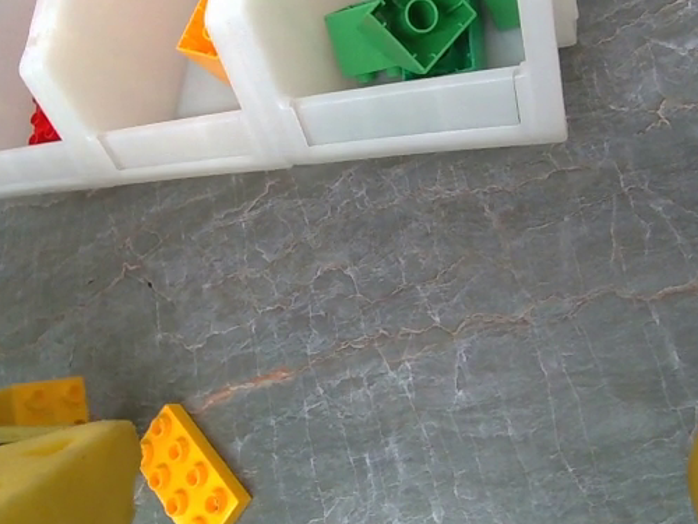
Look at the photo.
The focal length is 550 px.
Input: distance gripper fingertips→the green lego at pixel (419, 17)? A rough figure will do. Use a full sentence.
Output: The Euclidean distance from the gripper fingertips to the green lego at pixel (419, 17) is 7in.
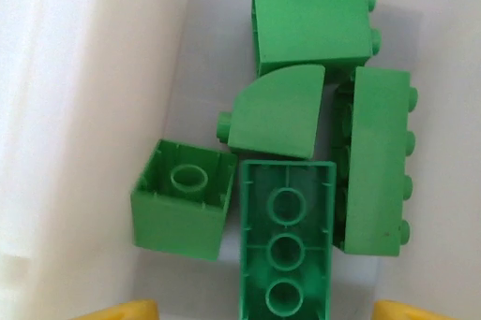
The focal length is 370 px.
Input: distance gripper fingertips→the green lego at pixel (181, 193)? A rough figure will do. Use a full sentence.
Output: The Euclidean distance from the gripper fingertips to the green lego at pixel (181, 193) is 2in.
